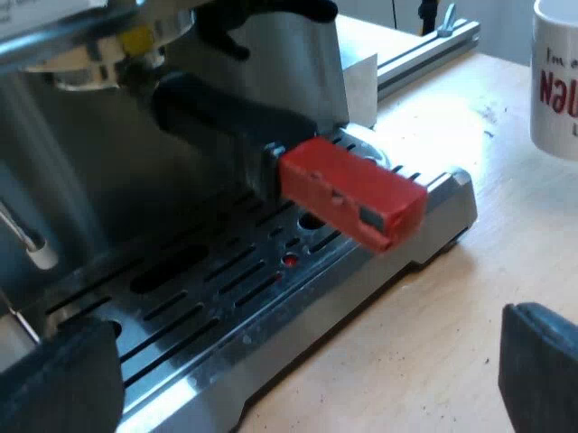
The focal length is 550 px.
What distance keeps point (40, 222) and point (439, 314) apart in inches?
10.08

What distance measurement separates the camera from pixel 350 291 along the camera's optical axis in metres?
0.348

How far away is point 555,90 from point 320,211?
0.293m

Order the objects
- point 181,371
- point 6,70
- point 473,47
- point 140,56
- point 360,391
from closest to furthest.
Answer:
point 6,70, point 140,56, point 181,371, point 360,391, point 473,47

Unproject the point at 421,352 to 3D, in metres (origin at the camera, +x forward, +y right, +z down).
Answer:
(0.348, 0.079, 0.078)

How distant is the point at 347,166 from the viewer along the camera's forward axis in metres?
0.169

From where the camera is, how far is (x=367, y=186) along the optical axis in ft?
0.526

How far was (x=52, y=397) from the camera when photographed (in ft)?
0.308

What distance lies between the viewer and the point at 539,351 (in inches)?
3.92

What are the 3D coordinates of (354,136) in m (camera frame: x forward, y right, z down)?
(0.453, 0.048, -0.078)

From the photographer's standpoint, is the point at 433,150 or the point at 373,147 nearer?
the point at 373,147

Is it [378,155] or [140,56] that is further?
[378,155]

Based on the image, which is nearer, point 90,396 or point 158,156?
point 90,396

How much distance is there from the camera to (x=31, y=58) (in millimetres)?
172

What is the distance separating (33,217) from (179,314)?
9.7 centimetres

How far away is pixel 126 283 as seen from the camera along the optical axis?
33.7 centimetres

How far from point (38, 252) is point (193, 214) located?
10.7 cm

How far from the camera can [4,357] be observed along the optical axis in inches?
12.06

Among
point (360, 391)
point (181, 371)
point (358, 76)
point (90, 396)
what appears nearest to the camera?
point (90, 396)

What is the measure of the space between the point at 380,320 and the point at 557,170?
0.784ft

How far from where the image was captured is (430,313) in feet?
1.221

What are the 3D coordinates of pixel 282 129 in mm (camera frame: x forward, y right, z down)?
(183, -5, -34)
